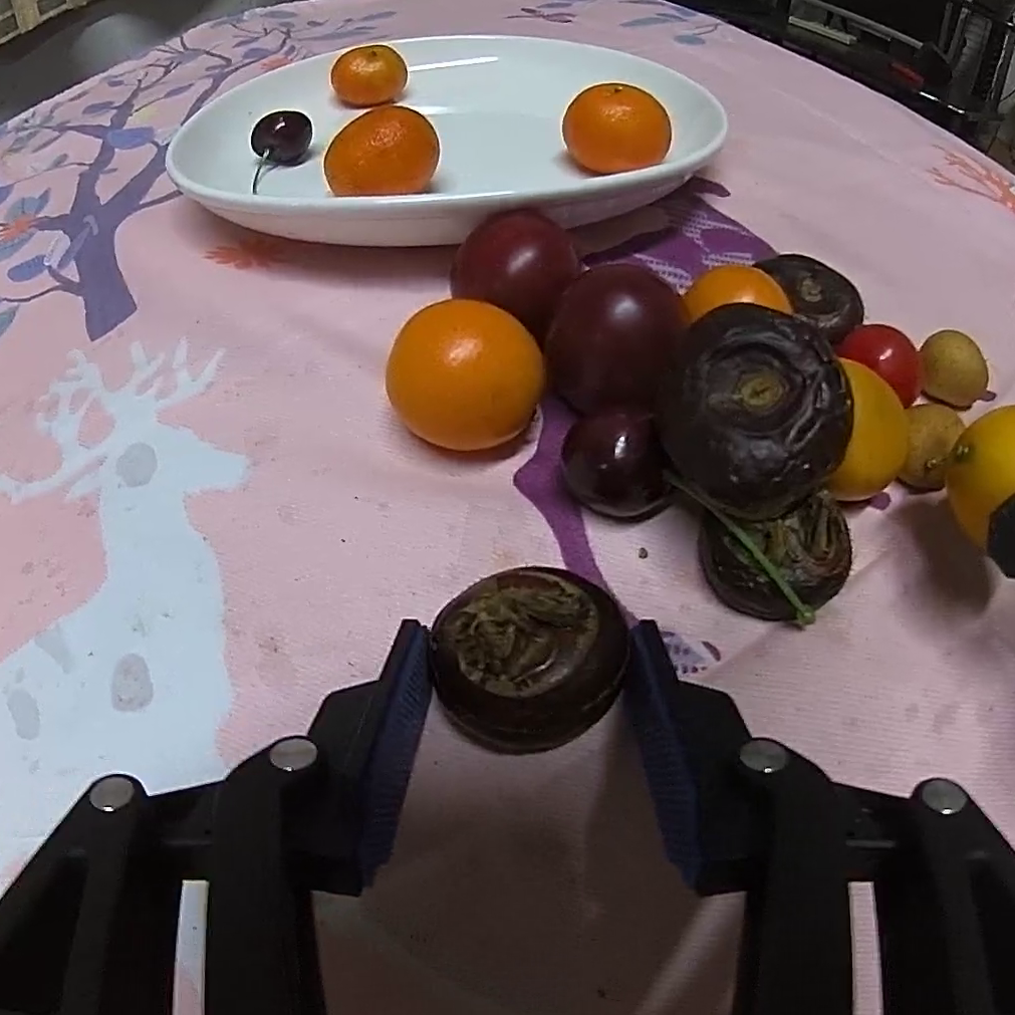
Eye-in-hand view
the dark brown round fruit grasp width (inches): 1.4
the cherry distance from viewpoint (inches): 9.0
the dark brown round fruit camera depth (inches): 4.1
